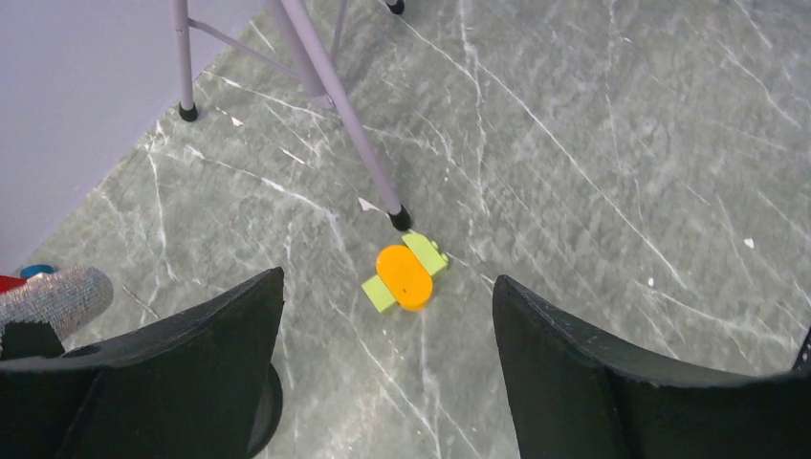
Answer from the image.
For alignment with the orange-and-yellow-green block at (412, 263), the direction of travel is right.
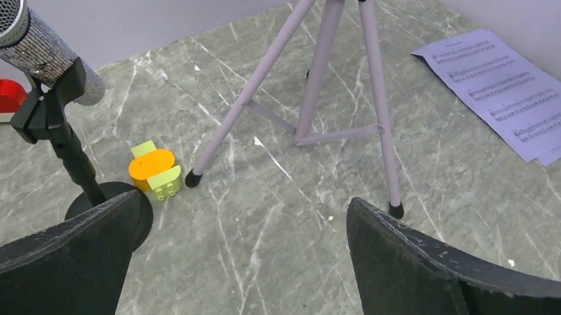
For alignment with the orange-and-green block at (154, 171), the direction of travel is left.
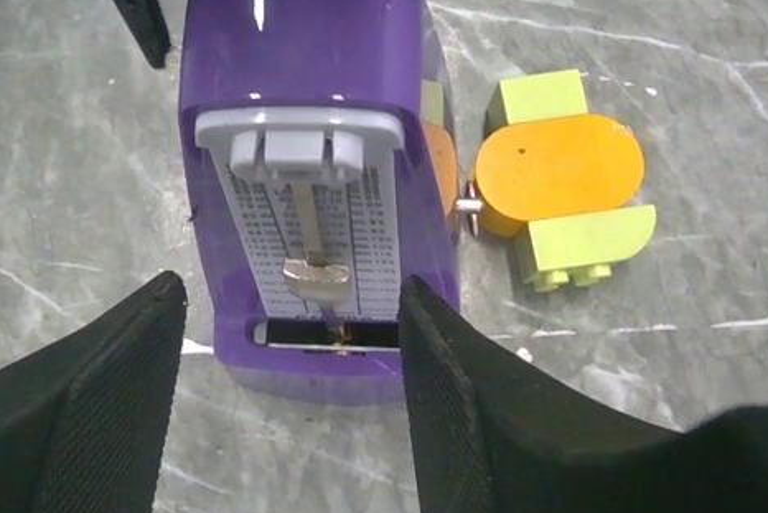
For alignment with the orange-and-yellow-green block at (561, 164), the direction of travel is right.
